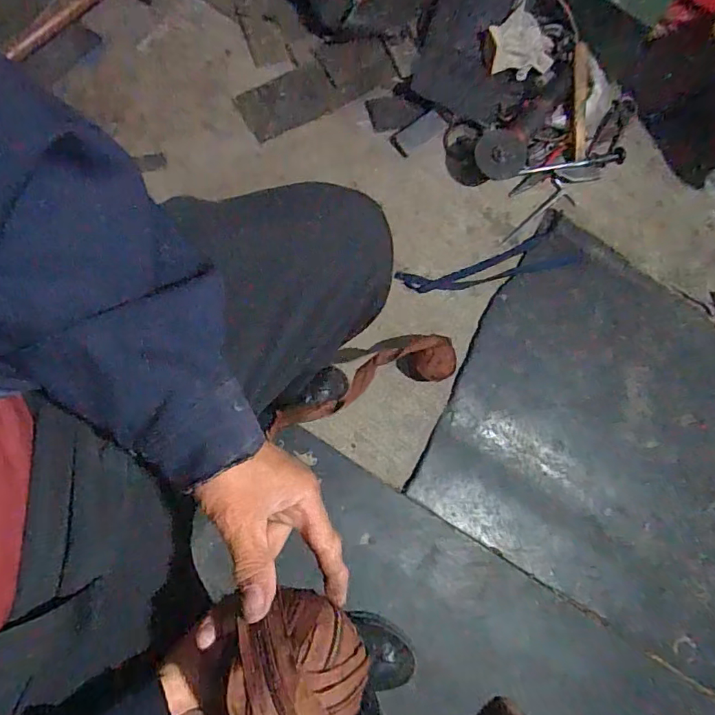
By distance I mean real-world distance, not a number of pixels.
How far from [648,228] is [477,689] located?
0.833 meters

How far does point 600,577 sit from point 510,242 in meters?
0.577

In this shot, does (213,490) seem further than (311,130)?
No

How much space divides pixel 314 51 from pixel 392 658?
0.998 meters

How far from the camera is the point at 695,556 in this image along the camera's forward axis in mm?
819

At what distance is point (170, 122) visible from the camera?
86.3 cm

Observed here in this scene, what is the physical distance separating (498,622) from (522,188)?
0.734 metres

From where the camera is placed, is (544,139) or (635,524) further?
(544,139)

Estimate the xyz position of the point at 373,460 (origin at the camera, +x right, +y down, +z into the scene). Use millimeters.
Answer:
(26, 169, 830)

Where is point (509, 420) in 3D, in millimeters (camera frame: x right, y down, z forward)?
(259, 107, 863)

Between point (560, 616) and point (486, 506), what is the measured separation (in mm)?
198

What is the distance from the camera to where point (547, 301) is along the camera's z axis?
0.890 metres

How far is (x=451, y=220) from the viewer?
90.5cm

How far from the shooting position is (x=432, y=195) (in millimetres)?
906

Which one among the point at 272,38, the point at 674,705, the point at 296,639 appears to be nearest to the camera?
the point at 296,639

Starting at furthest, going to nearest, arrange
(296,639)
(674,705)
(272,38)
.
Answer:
(272,38) > (674,705) > (296,639)

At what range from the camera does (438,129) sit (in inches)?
35.86

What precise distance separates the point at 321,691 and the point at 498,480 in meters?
0.617

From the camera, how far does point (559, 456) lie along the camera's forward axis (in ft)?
2.786

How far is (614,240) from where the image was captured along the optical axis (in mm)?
912

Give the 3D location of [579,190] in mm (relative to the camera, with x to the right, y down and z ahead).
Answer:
(404, -304, 920)

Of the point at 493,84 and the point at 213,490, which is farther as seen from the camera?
the point at 493,84

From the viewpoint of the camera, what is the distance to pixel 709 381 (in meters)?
0.876
